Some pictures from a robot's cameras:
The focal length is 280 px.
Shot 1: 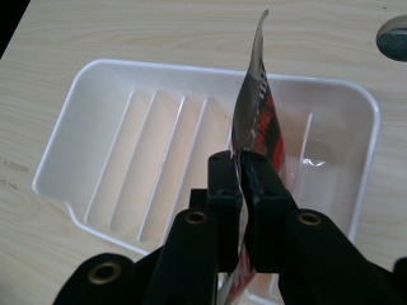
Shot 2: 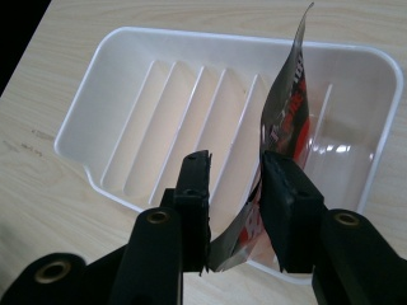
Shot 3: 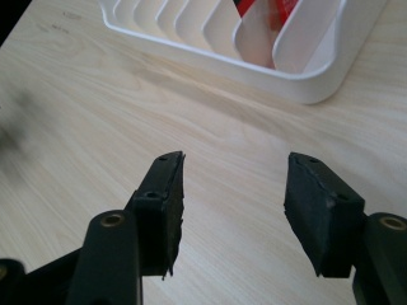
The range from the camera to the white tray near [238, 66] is 18.1cm.
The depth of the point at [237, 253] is 19.3cm.
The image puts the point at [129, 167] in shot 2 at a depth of 24.7cm.
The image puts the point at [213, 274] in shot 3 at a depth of 19.5cm.
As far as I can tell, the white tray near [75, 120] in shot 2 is 24.3cm from the camera.
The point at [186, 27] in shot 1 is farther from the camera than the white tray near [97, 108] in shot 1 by 8.3cm.
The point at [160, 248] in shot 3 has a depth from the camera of 7.4cm.
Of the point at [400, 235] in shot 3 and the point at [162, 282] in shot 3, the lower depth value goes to the point at [400, 235] in shot 3.
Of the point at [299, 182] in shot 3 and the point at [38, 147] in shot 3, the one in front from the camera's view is the point at [299, 182] in shot 3.
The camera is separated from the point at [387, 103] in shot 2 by 15.3cm.
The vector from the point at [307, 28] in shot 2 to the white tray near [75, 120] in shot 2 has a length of 23.9cm.
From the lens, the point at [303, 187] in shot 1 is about 24.0cm away.
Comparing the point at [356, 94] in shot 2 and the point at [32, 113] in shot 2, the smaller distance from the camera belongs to the point at [356, 94] in shot 2.
